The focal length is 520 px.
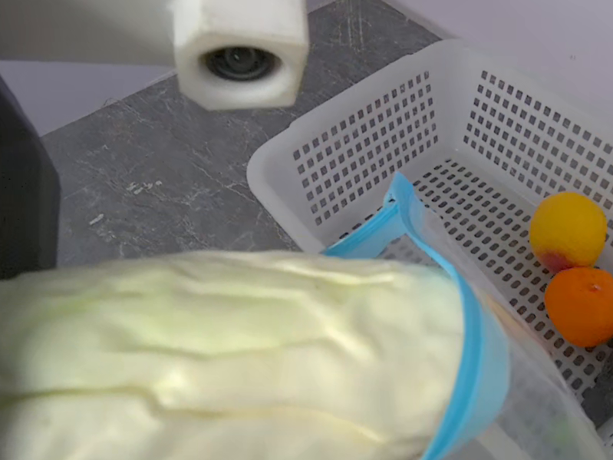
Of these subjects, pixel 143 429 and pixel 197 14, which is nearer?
pixel 143 429

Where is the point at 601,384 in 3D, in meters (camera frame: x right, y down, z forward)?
(0.214, 0.104, 0.350)

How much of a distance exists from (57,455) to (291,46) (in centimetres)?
9.1

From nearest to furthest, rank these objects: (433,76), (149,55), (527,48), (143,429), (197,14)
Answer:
(143,429), (197,14), (149,55), (433,76), (527,48)

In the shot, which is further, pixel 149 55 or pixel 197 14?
pixel 149 55

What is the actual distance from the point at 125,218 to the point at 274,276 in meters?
0.482

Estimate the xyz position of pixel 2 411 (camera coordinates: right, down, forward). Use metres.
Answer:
(-0.047, 0.027, 0.091)

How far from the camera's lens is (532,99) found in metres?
0.445

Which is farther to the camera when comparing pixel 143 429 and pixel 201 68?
pixel 201 68

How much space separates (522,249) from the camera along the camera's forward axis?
0.456 metres

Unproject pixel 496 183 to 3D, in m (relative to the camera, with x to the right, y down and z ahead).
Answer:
(0.196, -0.044, 0.502)

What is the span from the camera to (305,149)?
0.457 m

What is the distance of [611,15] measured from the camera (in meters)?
0.491

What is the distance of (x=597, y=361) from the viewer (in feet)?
1.250

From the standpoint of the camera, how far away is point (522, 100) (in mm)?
454

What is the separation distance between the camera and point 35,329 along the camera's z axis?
0.097 m

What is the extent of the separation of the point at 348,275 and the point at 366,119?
1.266 ft

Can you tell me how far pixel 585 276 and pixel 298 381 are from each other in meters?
0.356

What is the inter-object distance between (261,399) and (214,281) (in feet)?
0.078

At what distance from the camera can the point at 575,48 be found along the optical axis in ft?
1.784

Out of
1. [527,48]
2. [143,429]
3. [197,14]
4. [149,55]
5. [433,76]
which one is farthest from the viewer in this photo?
[527,48]

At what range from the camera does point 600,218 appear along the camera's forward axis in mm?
393

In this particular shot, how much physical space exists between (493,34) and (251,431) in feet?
2.161
